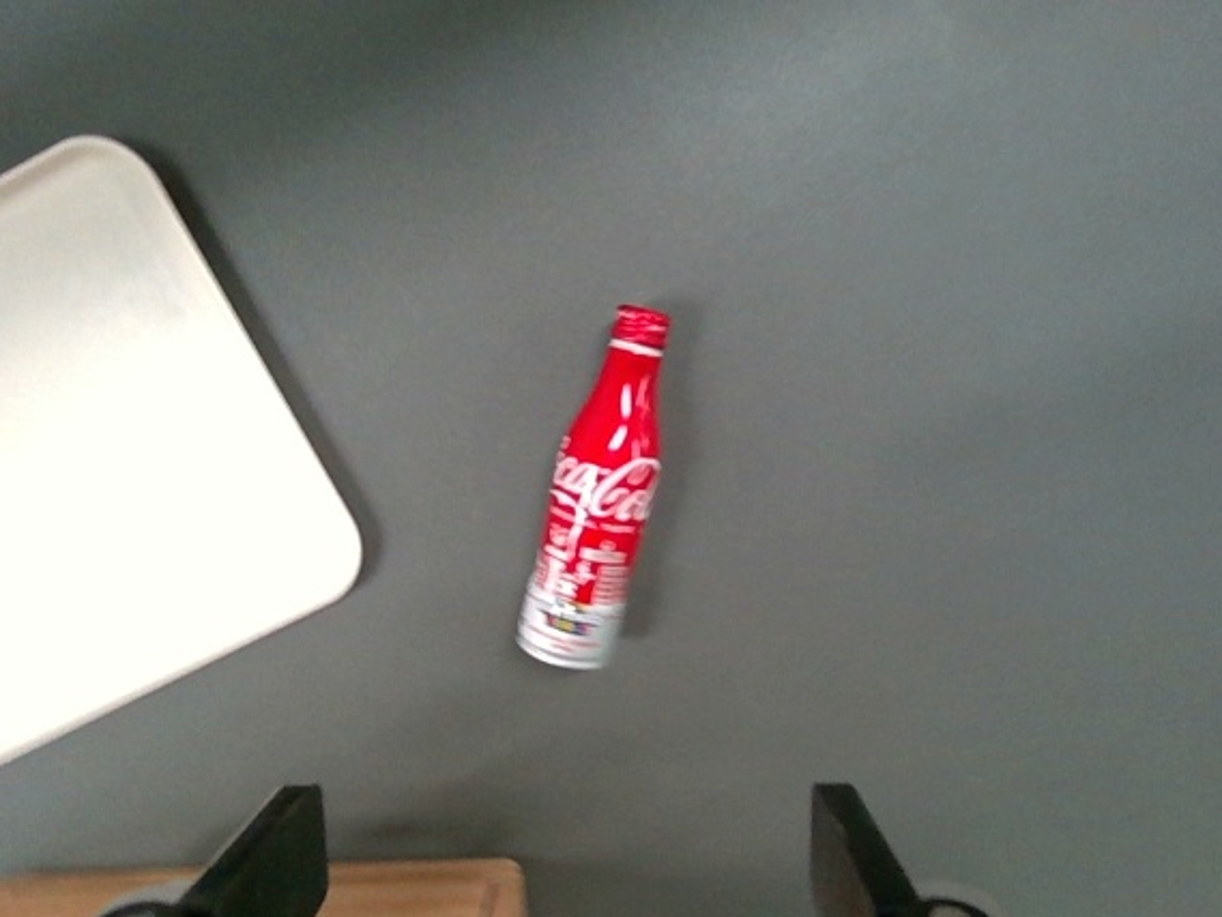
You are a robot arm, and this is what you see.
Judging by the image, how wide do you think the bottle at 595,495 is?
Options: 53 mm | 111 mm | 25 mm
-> 53 mm
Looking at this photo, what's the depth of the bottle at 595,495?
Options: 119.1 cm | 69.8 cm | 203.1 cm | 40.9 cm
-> 40.9 cm
